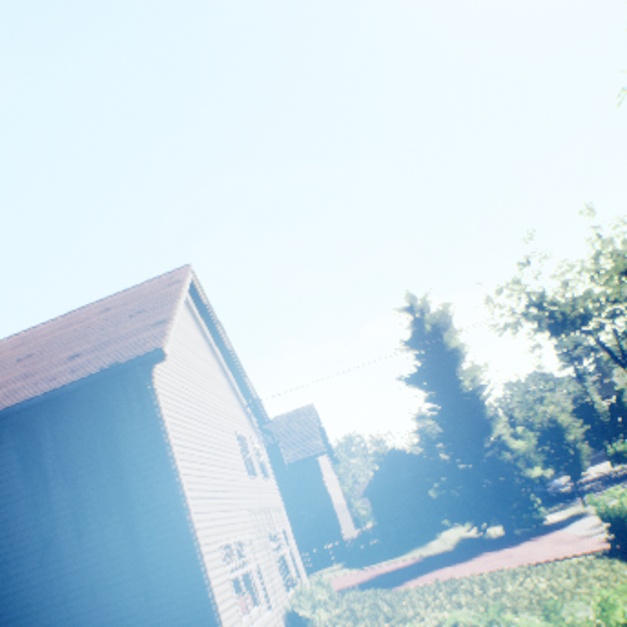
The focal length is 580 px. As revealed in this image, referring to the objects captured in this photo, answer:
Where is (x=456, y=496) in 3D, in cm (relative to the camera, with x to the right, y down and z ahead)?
(743, 973, 2971)

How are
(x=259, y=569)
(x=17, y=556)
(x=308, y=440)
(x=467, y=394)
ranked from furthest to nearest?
1. (x=308, y=440)
2. (x=467, y=394)
3. (x=259, y=569)
4. (x=17, y=556)

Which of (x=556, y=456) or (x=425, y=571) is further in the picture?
(x=556, y=456)

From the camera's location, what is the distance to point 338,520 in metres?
37.1

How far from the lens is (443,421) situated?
3388cm

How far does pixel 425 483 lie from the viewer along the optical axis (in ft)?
122

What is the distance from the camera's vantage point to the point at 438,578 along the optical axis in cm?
2062

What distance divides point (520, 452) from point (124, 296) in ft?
76.3

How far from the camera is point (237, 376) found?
68.5 feet

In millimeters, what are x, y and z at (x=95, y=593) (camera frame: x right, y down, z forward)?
(-4413, 5701, 10933)

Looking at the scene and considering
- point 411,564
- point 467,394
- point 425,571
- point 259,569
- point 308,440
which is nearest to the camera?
point 259,569

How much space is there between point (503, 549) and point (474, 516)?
5654 mm

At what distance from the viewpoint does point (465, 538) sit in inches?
1254

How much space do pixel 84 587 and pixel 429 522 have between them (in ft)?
93.8

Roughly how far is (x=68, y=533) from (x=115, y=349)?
4174 millimetres

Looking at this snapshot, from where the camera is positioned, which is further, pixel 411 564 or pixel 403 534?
pixel 403 534

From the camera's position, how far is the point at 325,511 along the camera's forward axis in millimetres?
37412

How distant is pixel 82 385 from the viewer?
11.9 m

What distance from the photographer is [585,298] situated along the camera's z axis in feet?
188

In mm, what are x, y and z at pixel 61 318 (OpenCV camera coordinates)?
(-8138, 274, 18527)

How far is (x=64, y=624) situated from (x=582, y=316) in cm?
5403

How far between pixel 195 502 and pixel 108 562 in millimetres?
2111

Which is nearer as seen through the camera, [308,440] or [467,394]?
[467,394]
